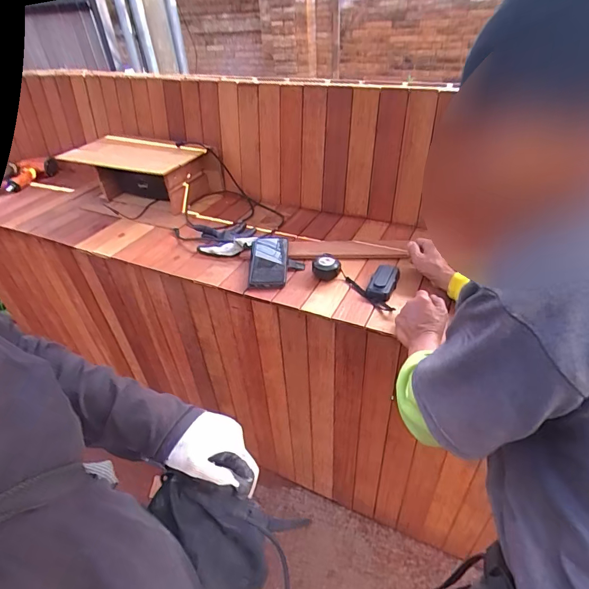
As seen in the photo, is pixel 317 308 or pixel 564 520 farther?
pixel 317 308

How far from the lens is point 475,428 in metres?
0.354

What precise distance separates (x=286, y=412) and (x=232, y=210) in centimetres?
63.2

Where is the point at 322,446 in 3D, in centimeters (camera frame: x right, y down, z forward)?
(7.7, 42.2, 109.1)

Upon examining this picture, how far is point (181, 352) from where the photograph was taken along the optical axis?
3.816ft

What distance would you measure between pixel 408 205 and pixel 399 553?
1.069m

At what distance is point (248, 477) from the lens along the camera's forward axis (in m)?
0.440

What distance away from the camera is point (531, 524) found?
355 mm

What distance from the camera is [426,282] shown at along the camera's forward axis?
0.819 metres

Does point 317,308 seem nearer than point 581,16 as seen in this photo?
No

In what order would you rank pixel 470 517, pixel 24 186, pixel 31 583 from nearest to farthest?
1. pixel 31 583
2. pixel 470 517
3. pixel 24 186

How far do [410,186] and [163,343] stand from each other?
2.888 feet

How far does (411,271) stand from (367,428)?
39.2cm

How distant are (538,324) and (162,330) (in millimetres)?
1036

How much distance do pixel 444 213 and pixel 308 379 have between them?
0.648 metres

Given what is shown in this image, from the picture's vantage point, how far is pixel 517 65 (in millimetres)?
599

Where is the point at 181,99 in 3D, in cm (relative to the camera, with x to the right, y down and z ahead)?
(-34.9, -60.3, 121.2)

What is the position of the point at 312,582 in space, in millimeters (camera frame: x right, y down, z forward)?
(53, 835, 1136)

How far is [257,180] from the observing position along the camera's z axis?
1.217 meters

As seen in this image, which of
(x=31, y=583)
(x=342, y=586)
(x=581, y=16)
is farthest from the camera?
(x=342, y=586)

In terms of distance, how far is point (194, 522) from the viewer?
44.2 centimetres

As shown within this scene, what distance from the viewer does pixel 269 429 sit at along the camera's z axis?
1.189 metres

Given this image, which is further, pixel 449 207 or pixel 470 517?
pixel 449 207
